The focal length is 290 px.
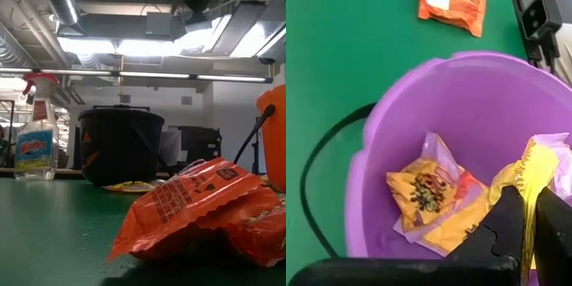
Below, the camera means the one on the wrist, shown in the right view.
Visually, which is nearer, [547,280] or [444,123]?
[547,280]

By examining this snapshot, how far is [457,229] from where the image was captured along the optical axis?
0.241m

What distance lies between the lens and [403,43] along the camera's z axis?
326 millimetres

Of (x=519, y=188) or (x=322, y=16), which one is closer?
(x=519, y=188)

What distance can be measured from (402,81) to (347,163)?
0.451ft

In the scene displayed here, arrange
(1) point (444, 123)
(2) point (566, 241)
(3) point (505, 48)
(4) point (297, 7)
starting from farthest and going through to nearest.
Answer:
(3) point (505, 48) > (4) point (297, 7) > (1) point (444, 123) > (2) point (566, 241)

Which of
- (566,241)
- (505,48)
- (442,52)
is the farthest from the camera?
(505,48)

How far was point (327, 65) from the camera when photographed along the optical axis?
0.951 feet

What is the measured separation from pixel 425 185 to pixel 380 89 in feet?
0.360

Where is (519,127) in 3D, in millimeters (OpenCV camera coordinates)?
(73, -12, 226)

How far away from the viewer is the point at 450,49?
34.3cm

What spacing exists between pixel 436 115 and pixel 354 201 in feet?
0.379

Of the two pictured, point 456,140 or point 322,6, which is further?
point 322,6

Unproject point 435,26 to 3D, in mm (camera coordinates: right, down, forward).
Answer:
(9, -136, 349)

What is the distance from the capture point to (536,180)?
0.312ft

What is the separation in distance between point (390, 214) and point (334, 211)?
0.042m

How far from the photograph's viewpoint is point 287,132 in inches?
10.15

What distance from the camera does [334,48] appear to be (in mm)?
298

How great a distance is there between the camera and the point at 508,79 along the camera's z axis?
7.51 inches

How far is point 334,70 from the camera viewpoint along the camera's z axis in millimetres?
291

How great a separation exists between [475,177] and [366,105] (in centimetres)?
12.1

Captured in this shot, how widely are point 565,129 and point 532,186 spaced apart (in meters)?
0.130

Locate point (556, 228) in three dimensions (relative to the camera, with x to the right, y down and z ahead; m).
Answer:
(0.030, 0.021, 0.065)
